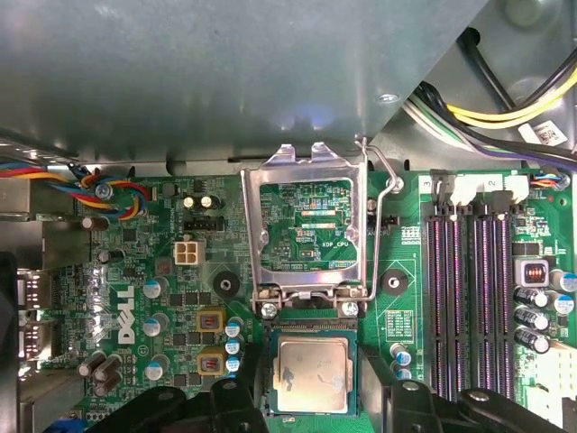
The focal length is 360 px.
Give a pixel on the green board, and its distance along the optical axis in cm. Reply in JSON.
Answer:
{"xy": [144, 261], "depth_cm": 16.1}

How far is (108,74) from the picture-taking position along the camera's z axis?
0.075 meters

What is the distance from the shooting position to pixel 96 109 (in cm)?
9.6

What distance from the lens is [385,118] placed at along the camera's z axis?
0.359 feet

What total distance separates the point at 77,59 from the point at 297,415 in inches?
6.08

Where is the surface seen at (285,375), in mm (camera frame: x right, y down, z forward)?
(-1, 66, 153)

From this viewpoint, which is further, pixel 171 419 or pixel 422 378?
pixel 422 378

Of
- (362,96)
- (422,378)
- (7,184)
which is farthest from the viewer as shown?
(422,378)

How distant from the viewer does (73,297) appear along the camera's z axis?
16.2 cm

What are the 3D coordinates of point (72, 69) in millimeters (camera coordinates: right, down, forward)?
(-44, -31, 72)

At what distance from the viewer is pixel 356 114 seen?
10.4 cm

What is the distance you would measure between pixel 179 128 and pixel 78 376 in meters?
0.121

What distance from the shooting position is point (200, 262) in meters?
0.154

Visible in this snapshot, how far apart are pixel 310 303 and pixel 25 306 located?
125 millimetres

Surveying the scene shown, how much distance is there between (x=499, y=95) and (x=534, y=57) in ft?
0.092

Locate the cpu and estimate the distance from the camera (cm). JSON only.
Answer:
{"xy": [313, 374], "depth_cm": 15.1}

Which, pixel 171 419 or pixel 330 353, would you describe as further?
pixel 330 353

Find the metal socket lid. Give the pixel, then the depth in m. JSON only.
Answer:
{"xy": [311, 225], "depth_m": 0.160}

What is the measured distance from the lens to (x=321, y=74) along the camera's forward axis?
0.253 feet

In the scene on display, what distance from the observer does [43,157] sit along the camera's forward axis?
150mm
